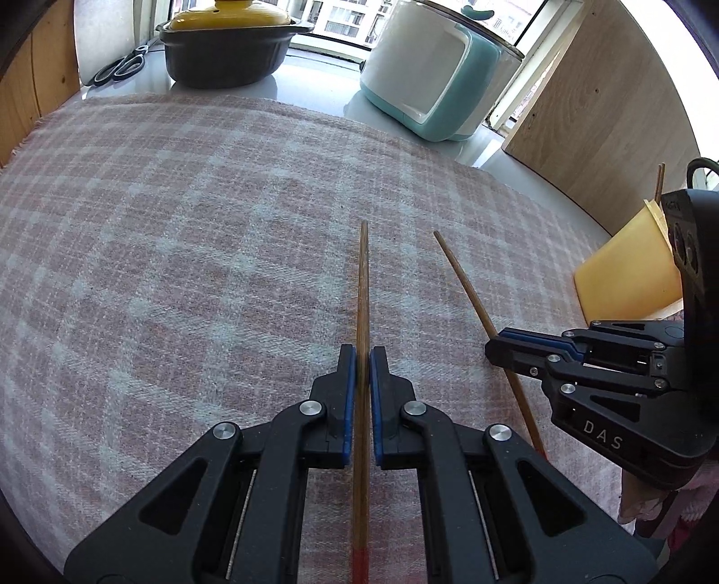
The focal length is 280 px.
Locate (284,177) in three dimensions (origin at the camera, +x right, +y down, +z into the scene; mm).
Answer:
(-52, -73, 174)

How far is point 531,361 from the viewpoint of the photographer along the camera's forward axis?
0.12 metres

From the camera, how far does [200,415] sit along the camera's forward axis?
9.6 centimetres

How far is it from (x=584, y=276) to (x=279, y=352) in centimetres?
31.5

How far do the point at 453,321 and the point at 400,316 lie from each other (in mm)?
38

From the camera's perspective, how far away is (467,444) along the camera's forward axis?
0.07m

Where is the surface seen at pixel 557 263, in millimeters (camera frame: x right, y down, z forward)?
(220, -23, 253)

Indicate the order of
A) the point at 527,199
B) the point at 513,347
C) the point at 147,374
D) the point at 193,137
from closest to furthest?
the point at 147,374 < the point at 513,347 < the point at 193,137 < the point at 527,199

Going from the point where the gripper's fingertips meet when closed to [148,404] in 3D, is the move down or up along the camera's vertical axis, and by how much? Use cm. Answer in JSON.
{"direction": "down", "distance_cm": 1.9}

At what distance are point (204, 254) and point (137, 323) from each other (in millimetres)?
52

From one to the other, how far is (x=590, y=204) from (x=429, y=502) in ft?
2.04

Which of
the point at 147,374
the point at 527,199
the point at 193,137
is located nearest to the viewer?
the point at 147,374

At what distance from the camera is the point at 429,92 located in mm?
220

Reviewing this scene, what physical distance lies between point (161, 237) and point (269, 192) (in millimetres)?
74

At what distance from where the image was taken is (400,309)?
0.513 feet

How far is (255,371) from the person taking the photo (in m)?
0.12

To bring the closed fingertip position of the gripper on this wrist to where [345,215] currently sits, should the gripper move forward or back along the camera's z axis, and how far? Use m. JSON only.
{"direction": "forward", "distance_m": 0.045}

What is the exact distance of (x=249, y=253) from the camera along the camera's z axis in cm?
14.1

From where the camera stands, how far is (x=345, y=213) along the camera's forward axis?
17.6 cm

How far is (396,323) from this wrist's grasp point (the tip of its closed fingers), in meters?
0.03

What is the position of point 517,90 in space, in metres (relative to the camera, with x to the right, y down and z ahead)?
(0.264, -0.325, 0.323)

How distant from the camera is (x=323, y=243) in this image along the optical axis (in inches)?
6.30

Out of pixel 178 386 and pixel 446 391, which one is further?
pixel 446 391

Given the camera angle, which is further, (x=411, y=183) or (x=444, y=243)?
(x=411, y=183)

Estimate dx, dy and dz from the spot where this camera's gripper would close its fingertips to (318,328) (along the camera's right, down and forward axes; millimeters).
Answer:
(-21, -13, 5)

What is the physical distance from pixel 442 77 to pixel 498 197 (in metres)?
0.14

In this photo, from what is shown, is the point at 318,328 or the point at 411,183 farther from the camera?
the point at 411,183
